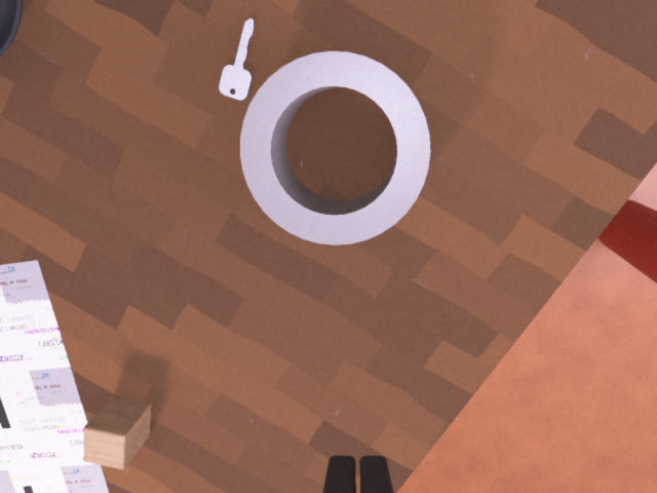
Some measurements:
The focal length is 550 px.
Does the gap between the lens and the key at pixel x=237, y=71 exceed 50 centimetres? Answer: No.
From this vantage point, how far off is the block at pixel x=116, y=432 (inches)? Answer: 15.9 inches.
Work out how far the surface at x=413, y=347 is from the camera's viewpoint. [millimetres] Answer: 403 millimetres.
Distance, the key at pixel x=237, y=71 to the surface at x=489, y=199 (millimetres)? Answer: 189 millimetres.
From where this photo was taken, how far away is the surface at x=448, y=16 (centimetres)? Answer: 34.1 centimetres.
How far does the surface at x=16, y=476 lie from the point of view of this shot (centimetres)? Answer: 48.2 centimetres.
